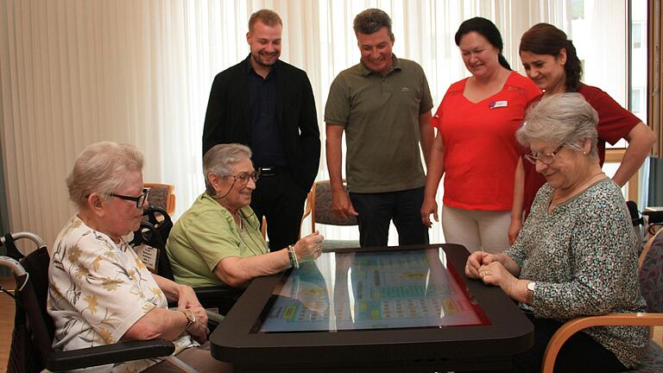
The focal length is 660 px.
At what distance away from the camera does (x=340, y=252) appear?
8.14 feet

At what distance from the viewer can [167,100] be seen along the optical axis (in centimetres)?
537

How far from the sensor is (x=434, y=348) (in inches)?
54.1

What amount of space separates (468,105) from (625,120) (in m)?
0.67

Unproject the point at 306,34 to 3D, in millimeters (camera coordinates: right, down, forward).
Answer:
(-196, -1174, 5062)

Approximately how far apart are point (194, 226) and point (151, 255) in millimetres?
178

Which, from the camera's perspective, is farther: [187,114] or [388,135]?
[187,114]

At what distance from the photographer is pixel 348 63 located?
504 centimetres

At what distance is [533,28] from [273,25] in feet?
4.10

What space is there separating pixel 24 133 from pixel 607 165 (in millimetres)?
4775

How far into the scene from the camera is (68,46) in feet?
17.9

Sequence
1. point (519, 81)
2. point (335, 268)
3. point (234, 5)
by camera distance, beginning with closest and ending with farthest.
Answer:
point (335, 268)
point (519, 81)
point (234, 5)

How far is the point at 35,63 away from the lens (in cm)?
555

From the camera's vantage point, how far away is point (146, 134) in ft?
17.9

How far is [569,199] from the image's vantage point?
75.2 inches

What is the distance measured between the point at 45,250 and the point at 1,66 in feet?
14.6

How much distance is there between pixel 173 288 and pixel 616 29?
3.98 metres

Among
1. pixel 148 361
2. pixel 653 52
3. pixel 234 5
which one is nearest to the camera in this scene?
pixel 148 361

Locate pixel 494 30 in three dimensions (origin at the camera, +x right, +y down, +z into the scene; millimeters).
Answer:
(698, -669, 2820)

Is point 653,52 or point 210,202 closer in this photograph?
point 210,202

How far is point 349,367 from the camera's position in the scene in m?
1.43

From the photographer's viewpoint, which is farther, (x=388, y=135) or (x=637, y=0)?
(x=637, y=0)

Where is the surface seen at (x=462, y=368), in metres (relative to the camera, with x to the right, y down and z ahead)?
(0.28, 0.39, 1.42)
